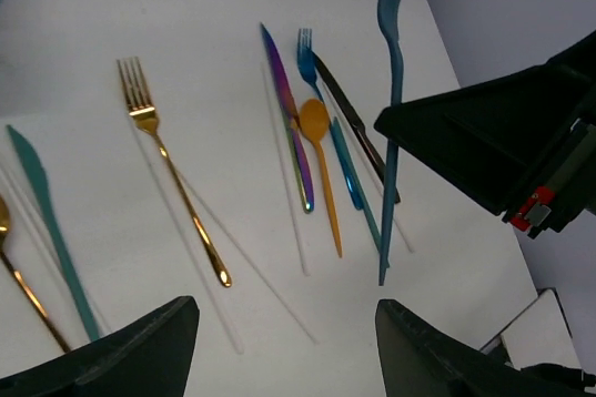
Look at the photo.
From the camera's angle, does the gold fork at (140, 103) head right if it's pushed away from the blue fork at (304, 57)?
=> no
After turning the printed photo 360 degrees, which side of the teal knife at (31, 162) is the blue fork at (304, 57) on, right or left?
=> right
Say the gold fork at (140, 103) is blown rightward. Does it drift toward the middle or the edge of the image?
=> the middle
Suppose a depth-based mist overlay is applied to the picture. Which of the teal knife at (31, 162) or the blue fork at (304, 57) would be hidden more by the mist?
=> the blue fork
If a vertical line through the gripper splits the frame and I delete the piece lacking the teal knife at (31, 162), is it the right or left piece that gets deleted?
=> right
